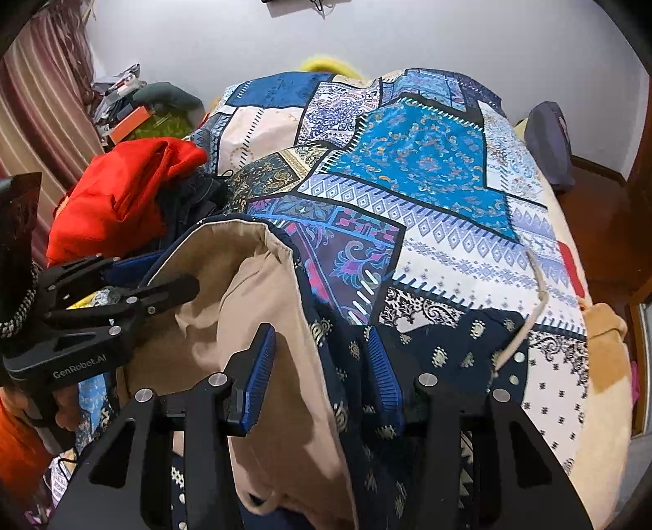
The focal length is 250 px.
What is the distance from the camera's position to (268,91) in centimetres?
50.3

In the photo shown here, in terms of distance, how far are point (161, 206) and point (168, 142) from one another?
0.113 m

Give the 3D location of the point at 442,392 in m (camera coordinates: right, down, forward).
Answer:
(0.036, 0.039, 0.065)

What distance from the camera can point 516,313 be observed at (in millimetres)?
150

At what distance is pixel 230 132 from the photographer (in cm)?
47.2

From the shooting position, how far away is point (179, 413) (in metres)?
0.059

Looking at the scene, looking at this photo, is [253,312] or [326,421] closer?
[326,421]

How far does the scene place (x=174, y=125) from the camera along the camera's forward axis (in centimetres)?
127.1

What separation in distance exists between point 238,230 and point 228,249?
1.7 centimetres

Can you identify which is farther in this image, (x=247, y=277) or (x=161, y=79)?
(x=161, y=79)

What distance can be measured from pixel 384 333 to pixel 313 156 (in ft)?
0.942

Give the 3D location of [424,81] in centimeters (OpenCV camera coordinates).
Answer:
(21.2, -39.3, 41.1)

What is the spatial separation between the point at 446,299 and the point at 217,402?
0.194 meters

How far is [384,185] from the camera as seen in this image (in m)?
0.280

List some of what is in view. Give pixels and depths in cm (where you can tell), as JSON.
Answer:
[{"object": "dark bag", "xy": [550, 139]}, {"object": "striped curtain", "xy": [34, 98]}, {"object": "blue patchwork quilt", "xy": [427, 160], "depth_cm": 35.0}, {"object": "beige drawstring", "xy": [543, 297]}]

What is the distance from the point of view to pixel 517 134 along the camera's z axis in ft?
1.216

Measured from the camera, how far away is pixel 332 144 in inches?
14.48

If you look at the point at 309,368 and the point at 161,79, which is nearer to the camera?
the point at 309,368
